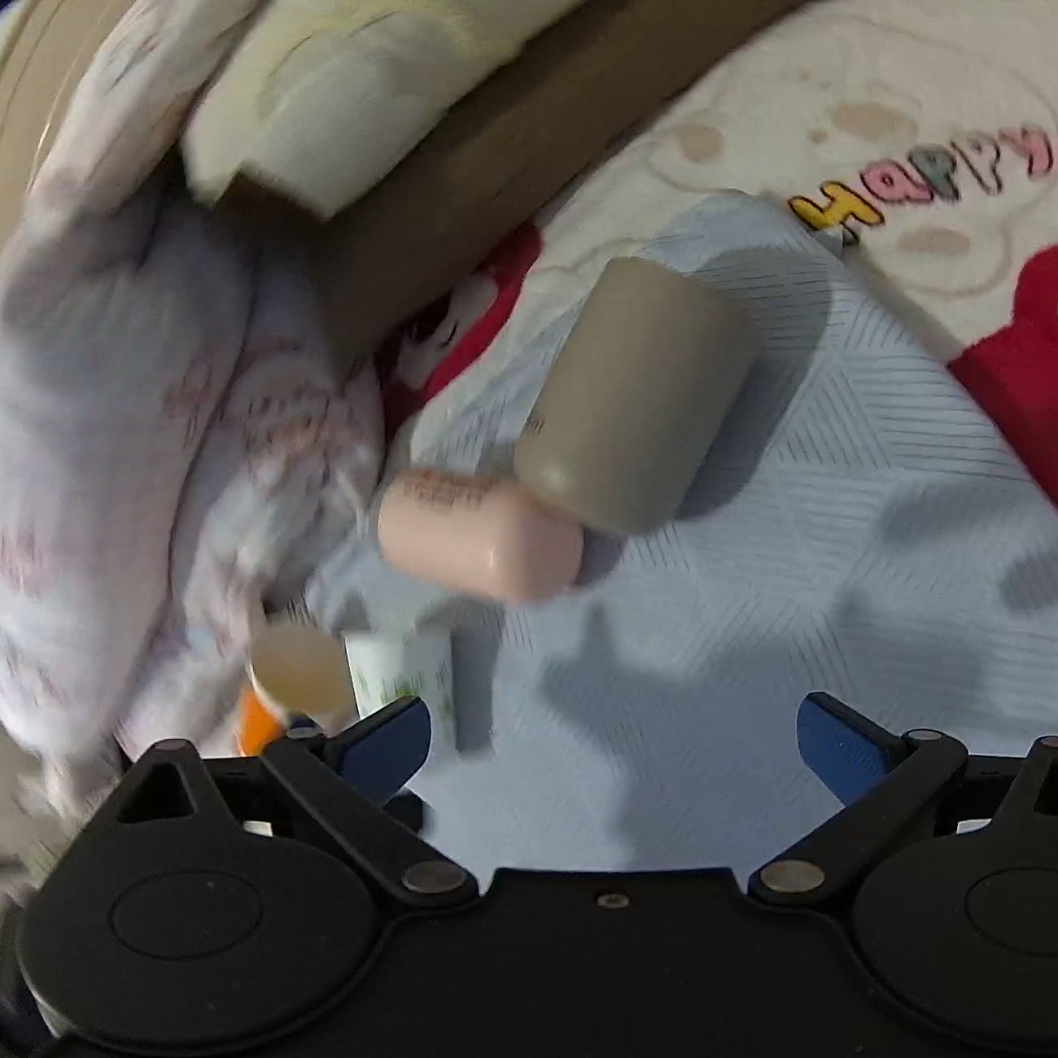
1. Suppose the camera were aimed squarely at the pink cup at (474, 534). Which way, left or right, should it pan to center the taupe cup at (634, 400)?
Right
2. If the robot kept only the right half of the image, would the part of the cloth at (780, 611) still be visible?
Yes
3. From the camera's view, does putting your hand on the right side of the taupe cup at (634, 400) and pushing move the taupe cup at (634, 400) toward the pink cup at (474, 534)?
Yes
